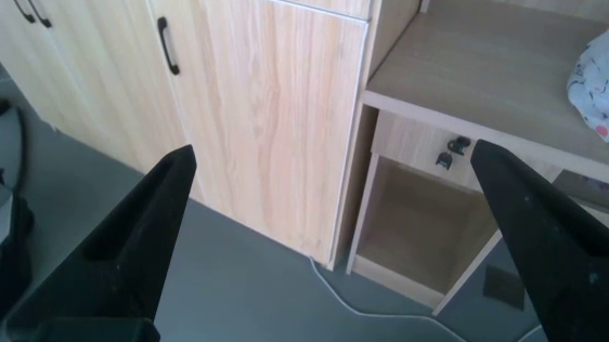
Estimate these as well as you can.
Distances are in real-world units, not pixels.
straight-line distance the spot at <205, 231> to the spot at <562, 179> = 85.4 cm
camera depth of the spot at <223, 233> = 103.3 cm
the spot at <523, 312> camera range = 93.3 cm
